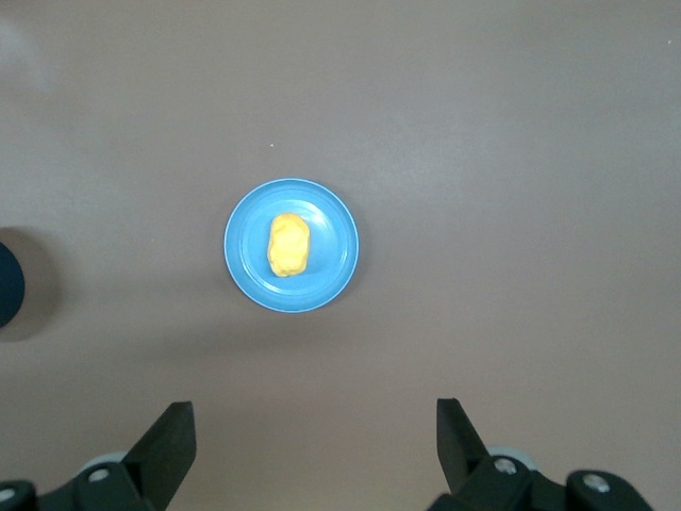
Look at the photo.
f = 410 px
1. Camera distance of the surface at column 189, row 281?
0.630 m
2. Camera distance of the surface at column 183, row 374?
0.645 m
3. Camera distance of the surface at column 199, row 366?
0.644 m
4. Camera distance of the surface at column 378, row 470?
0.664 m
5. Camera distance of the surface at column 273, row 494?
0.667 m
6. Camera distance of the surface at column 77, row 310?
0.634 m
